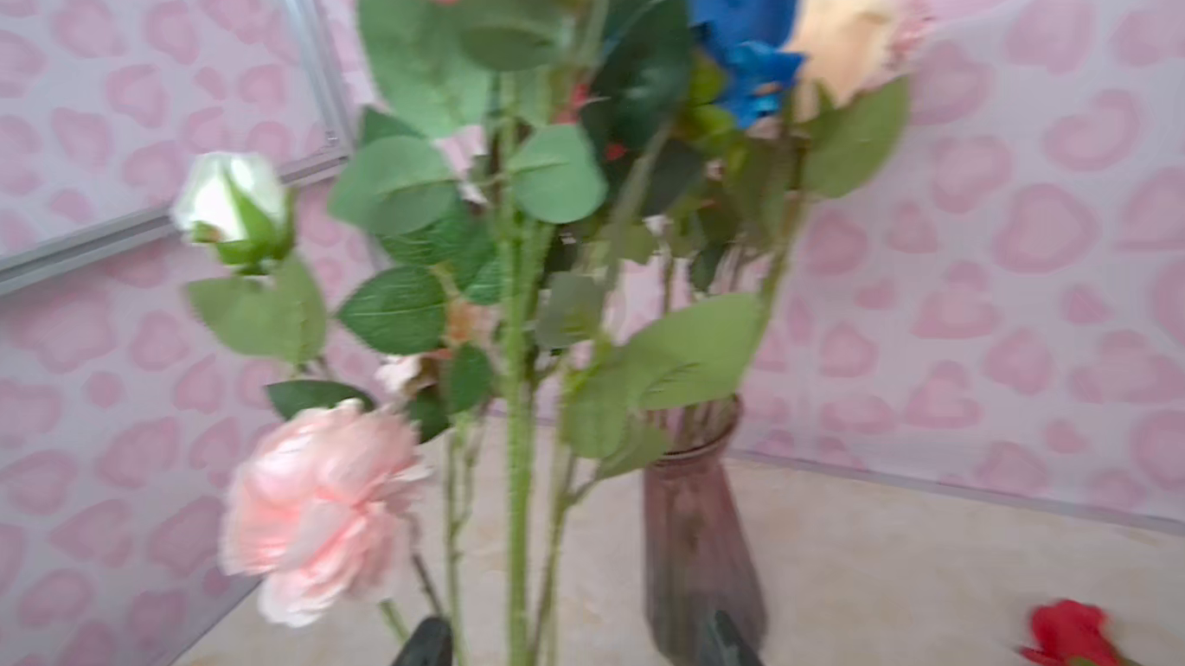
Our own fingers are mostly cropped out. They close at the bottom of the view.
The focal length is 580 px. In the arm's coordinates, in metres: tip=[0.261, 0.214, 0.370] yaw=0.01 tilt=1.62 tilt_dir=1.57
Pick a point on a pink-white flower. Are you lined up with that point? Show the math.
Pink-white flower: pixel (319, 526)
Where the gripper would land, going straight down: below the picture
Error right in the picture ≈ -0.093 m
Error up in the picture ≈ 0.088 m
Picture right, in the arm's axes = (cos(yaw), sin(yaw)) = (cos(0.01), sin(0.01)) = (1.000, 0.010)
Picture up, in the arm's axes = (-sin(yaw), cos(yaw)) = (-0.010, 1.000)
Move = error right × picture right + error up × picture up = -0.093 × (1.000, 0.010) + 0.088 × (-0.010, 1.000) = (-0.094, 0.087) m
New position = tip + move = (0.261, 0.214) + (-0.094, 0.087) = (0.167, 0.301) m
Distance to move = √((-0.094)² + 0.087²) = 0.128 m
Lined up (within 0.02 m)? 0.128 ≥ 0.02, so no
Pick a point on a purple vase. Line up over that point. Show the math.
Purple vase: pixel (700, 569)
Where the gripper would land, going straight down: below the picture
Error right in the picture ≈ 0.042 m
Error up in the picture ≈ 0.256 m
Picture right, in the arm's axes = (cos(yaw), sin(yaw)) = (cos(0.01), sin(0.01)) = (1.000, 0.010)
Picture up, in the arm's axes = (-sin(yaw), cos(yaw)) = (-0.010, 1.000)
Move = error right × picture right + error up × picture up = 0.042 × (1.000, 0.010) + 0.256 × (-0.010, 1.000) = (0.039, 0.256) m
New position = tip + move = (0.261, 0.214) + (0.039, 0.256) = (0.300, 0.470) m
Distance to move = √(0.039² + 0.256²) = 0.259 m
Lined up before moving (within 0.02 m)? 0.259 ≥ 0.02, so no
